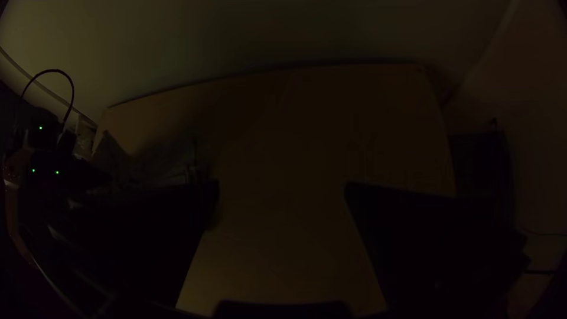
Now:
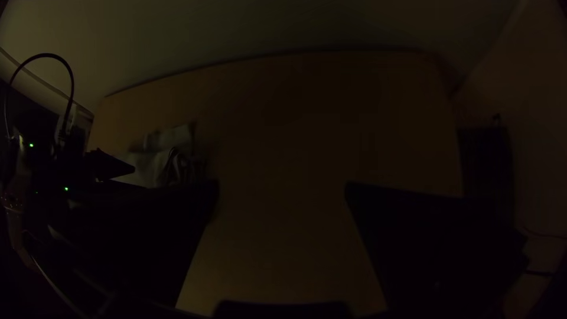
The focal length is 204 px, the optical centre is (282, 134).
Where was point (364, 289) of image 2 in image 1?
[361, 291]
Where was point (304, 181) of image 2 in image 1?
[301, 188]
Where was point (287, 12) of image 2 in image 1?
[283, 27]
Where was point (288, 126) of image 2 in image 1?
[285, 137]
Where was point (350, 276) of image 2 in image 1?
[347, 278]
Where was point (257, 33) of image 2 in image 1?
[255, 48]
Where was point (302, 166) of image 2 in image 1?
[299, 174]
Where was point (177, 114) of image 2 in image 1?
[179, 126]
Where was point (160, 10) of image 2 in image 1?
[163, 25]
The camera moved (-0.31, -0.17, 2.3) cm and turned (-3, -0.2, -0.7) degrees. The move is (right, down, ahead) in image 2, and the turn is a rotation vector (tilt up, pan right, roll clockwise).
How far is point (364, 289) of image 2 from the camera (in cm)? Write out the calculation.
In image 1: (361, 291)
Lens distortion: too large to triangulate
Depth by eye ≈ 26.7 cm
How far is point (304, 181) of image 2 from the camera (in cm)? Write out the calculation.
In image 1: (301, 188)
Lens distortion: small
With the camera's turn undone = (301, 188) rotated by (3, 0.2, 0.7) degrees = (301, 177)
Parallax in y = 177 − 181 = -4 px, too small to triangulate
Depth by eye ≈ 35.4 cm
